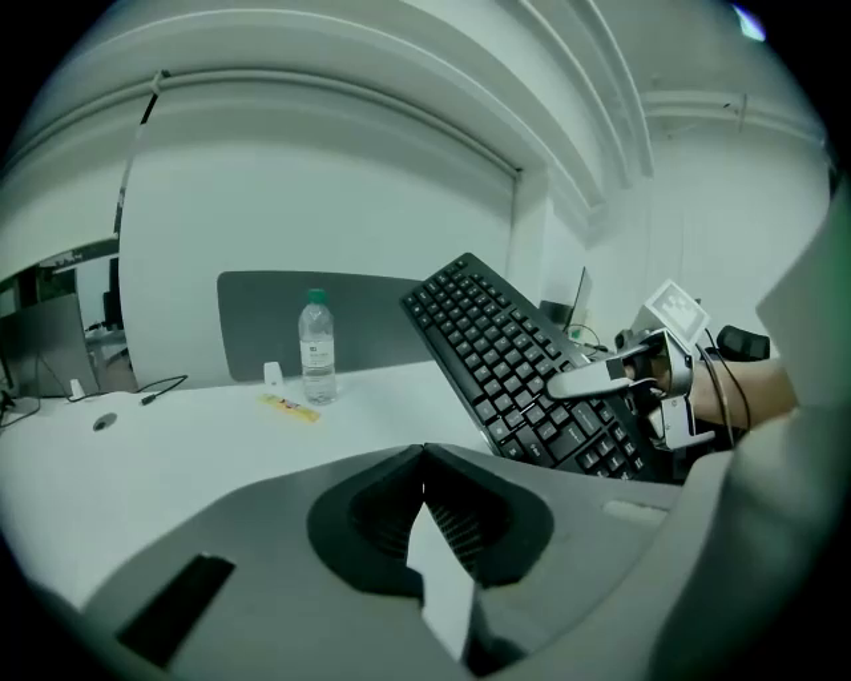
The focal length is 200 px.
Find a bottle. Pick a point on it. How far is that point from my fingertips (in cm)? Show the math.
Where the fingertips would meet: at (439, 433), depth ≈ 11.0 cm
Bottle: at (317, 350), depth ≈ 33.0 cm
Ahead = object depth − fingertip depth = 33.0 − 11.0 = 22.0 cm
Right of the fingertips ≈ -20.1 cm
Down from the fingertips ≈ -3.7 cm
Total distance = √(ahead² + right² + down²) = √(22.0² + (-20.1)² + (-3.7)²) = 30.0 cm
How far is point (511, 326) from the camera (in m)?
0.23
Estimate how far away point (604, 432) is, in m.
0.14
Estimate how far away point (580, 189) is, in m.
1.15
